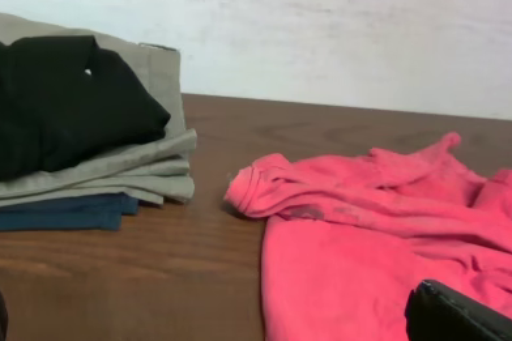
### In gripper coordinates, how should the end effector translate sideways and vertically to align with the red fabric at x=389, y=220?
right 0.17m and down 0.16m

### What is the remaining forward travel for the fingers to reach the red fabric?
0.26m

